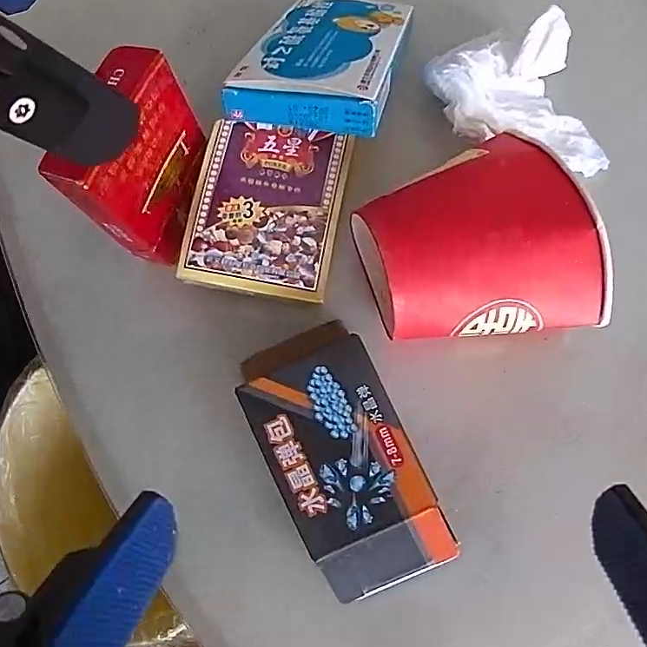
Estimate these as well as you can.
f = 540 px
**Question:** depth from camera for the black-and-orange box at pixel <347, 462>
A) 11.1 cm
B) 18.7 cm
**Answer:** B) 18.7 cm

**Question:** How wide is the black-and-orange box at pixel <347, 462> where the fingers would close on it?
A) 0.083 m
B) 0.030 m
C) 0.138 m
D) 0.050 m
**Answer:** D) 0.050 m

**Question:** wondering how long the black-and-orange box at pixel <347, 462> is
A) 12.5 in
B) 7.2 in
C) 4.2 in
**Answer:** C) 4.2 in

